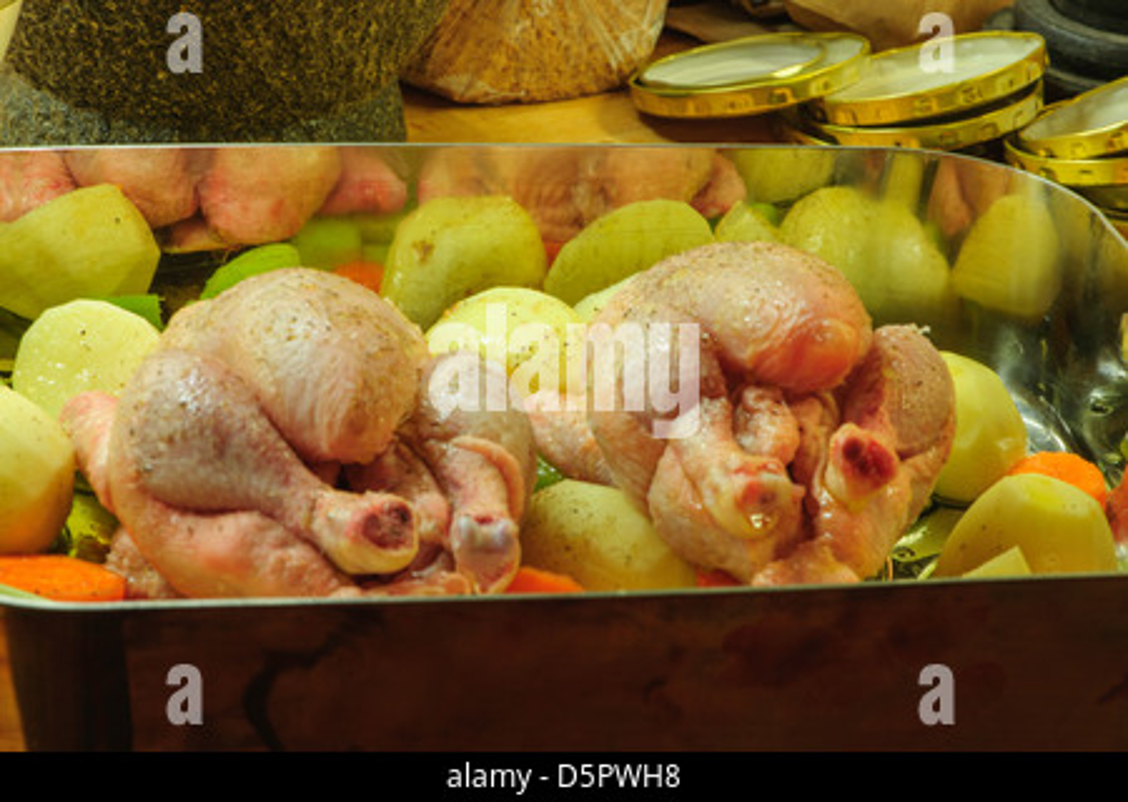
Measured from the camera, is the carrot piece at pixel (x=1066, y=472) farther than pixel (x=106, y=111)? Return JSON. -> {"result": false}
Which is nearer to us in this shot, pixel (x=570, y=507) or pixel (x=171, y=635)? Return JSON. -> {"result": "pixel (x=171, y=635)"}
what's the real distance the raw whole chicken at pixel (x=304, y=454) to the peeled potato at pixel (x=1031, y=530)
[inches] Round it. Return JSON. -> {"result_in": 9}
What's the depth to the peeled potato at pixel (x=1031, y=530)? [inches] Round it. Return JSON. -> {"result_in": 24}
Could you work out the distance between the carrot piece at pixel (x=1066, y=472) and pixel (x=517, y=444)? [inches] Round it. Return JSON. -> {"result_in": 8}
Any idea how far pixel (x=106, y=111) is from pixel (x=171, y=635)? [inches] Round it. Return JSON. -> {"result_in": 12}
